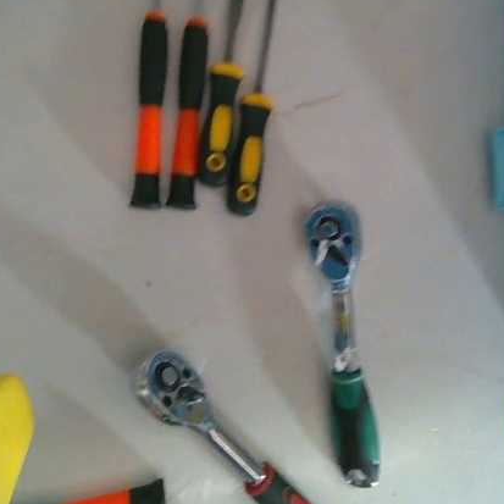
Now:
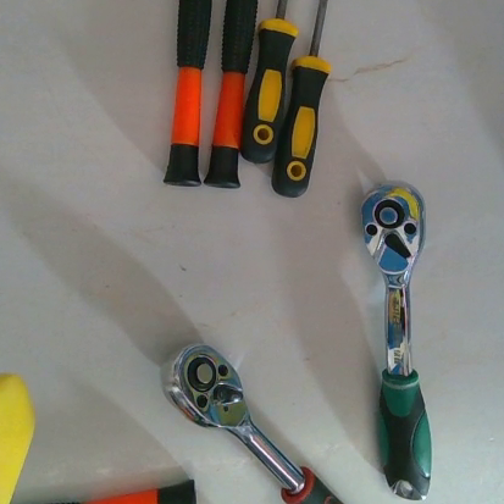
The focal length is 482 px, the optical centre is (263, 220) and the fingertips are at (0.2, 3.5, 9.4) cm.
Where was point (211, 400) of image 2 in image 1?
[176, 400]
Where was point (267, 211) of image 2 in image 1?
[222, 229]
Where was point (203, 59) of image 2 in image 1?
[161, 98]
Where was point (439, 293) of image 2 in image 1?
[380, 298]
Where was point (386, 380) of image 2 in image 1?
[335, 377]
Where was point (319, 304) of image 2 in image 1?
[271, 311]
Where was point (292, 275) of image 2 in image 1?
[246, 285]
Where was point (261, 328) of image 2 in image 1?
[220, 334]
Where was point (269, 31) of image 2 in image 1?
[217, 75]
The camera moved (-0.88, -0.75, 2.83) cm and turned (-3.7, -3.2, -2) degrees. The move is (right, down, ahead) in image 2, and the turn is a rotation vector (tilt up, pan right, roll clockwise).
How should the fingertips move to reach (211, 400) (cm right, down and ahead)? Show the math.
In image 1: (176, 400)
Lens distortion: small
Without the rotation = (176, 400) rotated by (3.7, 3.2, 2) degrees = (200, 361)
Parallax in y = 361 − 400 = -39 px
Pixels from centre = 361 − 220 = 141 px
Depth = (focal length × move down − pixels from centre × move ahead) ÷ parallax = (482 × (-0.75) − 141 × 2.83) ÷ (-39) = (-361.5 − 399.03) ÷ (-39) = -760.53 ÷ (-39) = 19.5 cm
Right of the camera = (x − centre x) × depth ÷ focal length = (211 − 263) × 19.5 ÷ 482 = -2.1 cm
Down from the camera = (y − centre y) × depth ÷ focal length = (400 − 220) × 19.5 ÷ 482 = 7.3 cm
Offset = (right, down, depth) − fingertips = (-2.1, 7.3, 19.5) − (0.2, 3.5, 9.4) = (-2.3, 3.8, 10.1) cm
Would the fingertips close on that exact spot? no
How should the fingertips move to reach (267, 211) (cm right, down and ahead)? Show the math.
In image 1: (222, 229)
Lens distortion: small
Without the rotation = (222, 229) rotated by (3.7, 3.2, 2) degrees = (249, 197)
Parallax in x = 249 − 267 = -18 px
Pixels from centre = 249 − 263 = -14 px
Depth = (focal length × move right − pixels from centre × move ahead) ÷ parallax = (482 × (-0.88) − (-14) × 2.83) ÷ (-18) = (-424.16 − (-39.62)) ÷ (-18) = -384.54 ÷ (-18) = 21.4 cm
Right of the camera = (x − centre x) × depth ÷ focal length = (267 − 263) × 21.4 ÷ 482 = 0.2 cm
Down from the camera = (y − centre y) × depth ÷ focal length = (211 − 220) × 21.4 ÷ 482 = -0.4 cm
Offset = (right, down, depth) − fingertips = (0.2, -0.4, 21.4) − (0.2, 3.5, 9.4) = (0.0, -3.9, 12.0) cm
Would the fingertips close on that exact spot? no
